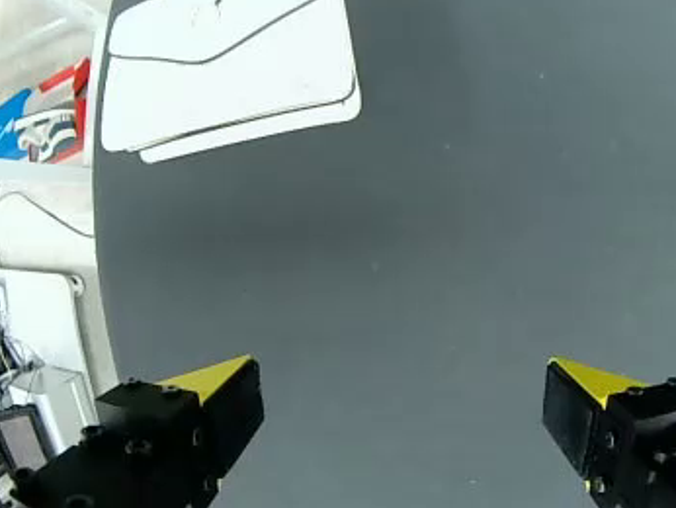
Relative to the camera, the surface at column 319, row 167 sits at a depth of 31.4 cm.
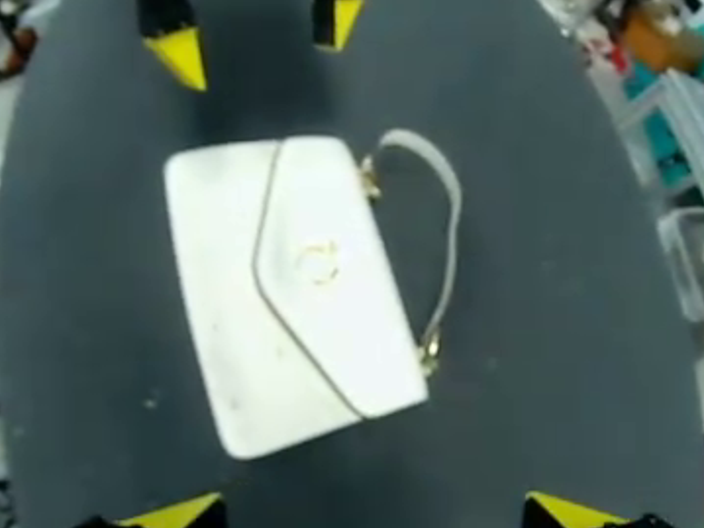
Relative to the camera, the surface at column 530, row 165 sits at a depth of 38.6 cm.
